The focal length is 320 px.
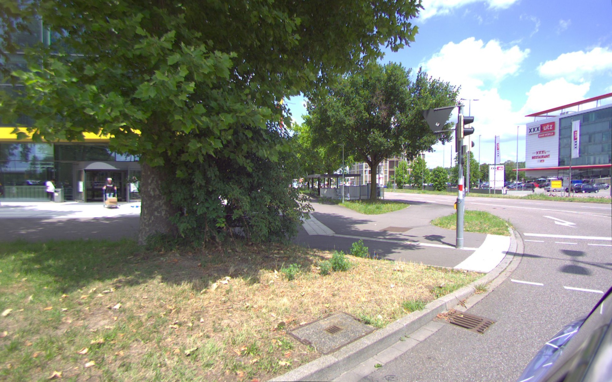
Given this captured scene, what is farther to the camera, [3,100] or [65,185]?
[65,185]

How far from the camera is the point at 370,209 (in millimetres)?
18513

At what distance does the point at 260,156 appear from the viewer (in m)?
5.21

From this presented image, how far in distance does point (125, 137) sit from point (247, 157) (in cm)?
227

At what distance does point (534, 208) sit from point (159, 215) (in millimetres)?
21690

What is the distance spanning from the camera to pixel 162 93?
347cm

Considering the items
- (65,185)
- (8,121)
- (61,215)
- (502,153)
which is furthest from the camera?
(502,153)

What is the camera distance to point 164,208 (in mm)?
5851

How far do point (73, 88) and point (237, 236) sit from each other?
3696 mm

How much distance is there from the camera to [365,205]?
22.0 m

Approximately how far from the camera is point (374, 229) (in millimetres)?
11346

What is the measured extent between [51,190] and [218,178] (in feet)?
80.4

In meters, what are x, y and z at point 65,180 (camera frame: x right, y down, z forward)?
(-20.32, -0.56, 27.16)

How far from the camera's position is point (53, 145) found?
12.9 feet

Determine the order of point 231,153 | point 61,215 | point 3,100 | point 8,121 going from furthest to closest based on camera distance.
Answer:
point 61,215, point 231,153, point 8,121, point 3,100

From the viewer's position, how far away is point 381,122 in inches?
869

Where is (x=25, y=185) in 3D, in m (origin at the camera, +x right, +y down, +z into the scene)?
(-44.58, -0.27, 50.93)

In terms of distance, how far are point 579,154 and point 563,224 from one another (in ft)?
146

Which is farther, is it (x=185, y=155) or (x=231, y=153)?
(x=231, y=153)

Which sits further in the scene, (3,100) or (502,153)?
(502,153)

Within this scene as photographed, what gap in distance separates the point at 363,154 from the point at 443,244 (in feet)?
62.0

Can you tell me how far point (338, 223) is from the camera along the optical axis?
13.0m

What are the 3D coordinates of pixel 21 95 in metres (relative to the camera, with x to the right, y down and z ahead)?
(-2.94, -0.93, 3.32)
